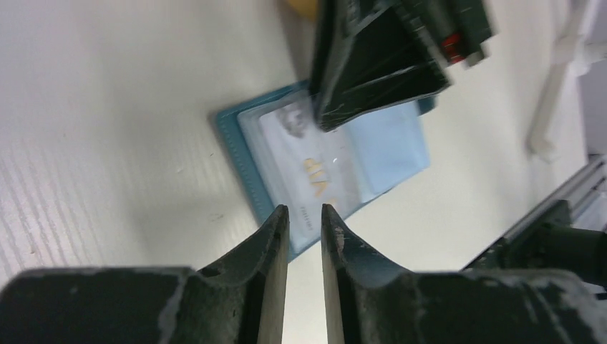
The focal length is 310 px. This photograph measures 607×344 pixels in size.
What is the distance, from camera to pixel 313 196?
205 millimetres

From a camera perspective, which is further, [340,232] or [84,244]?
[84,244]

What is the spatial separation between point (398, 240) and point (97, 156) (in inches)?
8.81

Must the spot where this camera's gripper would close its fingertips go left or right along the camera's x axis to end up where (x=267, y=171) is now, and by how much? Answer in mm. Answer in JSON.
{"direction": "left", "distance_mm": 23}

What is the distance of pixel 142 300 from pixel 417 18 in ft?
0.470

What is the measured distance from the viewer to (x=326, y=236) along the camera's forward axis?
10.9cm

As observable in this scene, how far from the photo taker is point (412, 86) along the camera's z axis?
16.7 cm

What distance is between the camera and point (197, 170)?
0.175 metres

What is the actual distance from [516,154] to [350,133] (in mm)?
279

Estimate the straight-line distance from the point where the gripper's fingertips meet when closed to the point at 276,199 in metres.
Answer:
0.047

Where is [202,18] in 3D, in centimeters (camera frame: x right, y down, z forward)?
(-6.1, -8.9, 17.7)

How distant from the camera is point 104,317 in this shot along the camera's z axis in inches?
1.20

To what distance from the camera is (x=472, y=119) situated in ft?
1.076

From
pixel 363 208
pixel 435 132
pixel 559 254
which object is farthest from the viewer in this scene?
pixel 559 254

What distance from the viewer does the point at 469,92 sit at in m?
0.326

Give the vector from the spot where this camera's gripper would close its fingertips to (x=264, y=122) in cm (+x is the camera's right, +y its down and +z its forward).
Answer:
(-2.4, -4.9, 3.6)

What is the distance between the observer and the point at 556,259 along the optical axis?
369mm

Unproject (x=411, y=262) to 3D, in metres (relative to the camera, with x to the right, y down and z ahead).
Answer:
(0.092, 0.080, 0.275)

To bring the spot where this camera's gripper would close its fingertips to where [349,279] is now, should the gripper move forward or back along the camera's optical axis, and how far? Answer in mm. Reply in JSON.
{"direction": "back", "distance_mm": 85}

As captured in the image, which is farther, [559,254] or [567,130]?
[567,130]

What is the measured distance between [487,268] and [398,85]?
0.900 ft

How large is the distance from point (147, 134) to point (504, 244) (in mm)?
386

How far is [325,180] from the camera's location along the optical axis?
21.1cm

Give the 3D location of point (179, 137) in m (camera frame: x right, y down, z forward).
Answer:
(-0.071, -0.020, 0.170)

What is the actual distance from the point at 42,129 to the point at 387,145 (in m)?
0.209

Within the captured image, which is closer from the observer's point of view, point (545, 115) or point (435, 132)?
point (435, 132)

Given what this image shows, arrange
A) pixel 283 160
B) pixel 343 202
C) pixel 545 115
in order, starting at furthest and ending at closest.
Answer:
pixel 545 115
pixel 343 202
pixel 283 160
